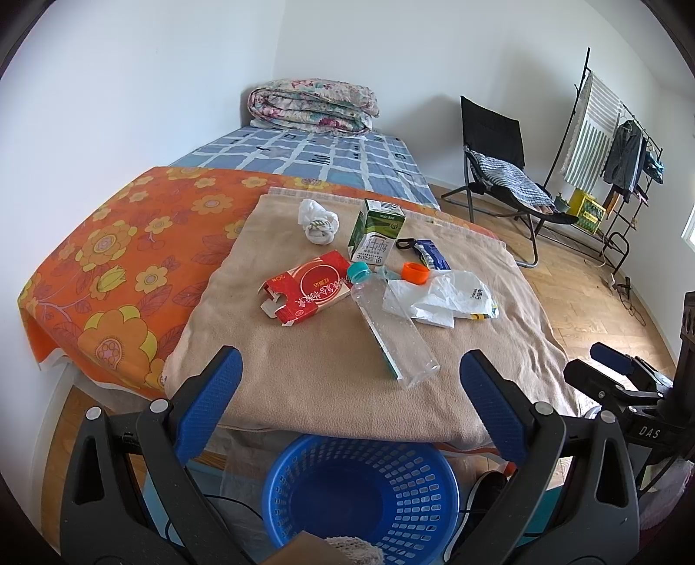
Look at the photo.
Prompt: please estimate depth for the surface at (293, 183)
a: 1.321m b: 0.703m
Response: b

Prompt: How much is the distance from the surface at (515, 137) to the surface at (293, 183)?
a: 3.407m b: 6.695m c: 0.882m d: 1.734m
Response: d

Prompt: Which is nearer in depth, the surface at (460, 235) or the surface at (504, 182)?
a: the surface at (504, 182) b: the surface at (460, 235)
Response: b

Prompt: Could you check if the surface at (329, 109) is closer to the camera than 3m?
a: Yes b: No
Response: a

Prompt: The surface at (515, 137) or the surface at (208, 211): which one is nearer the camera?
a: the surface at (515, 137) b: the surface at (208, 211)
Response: b

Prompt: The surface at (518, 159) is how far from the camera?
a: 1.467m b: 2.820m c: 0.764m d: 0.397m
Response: a

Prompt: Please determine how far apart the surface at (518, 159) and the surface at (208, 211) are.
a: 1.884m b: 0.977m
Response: a

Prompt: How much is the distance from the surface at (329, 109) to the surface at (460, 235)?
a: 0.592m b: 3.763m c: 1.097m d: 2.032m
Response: c

